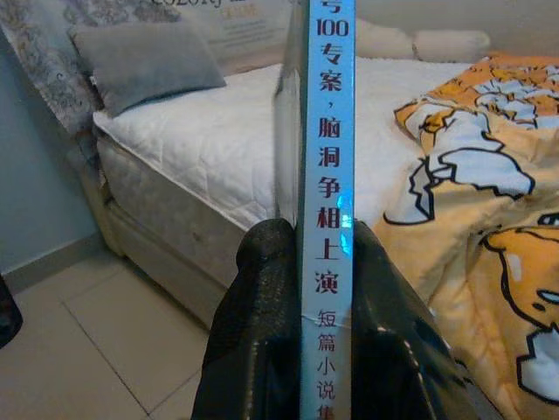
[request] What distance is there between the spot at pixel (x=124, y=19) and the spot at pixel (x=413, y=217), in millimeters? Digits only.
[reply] 1111
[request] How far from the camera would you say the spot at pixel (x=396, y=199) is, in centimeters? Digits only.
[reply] 46.8
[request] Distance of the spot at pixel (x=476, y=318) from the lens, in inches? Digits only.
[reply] 14.6
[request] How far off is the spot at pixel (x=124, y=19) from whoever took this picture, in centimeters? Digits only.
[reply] 110.1
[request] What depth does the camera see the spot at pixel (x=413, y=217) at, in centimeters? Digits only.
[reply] 42.5
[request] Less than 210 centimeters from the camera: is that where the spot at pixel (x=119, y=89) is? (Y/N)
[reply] Y
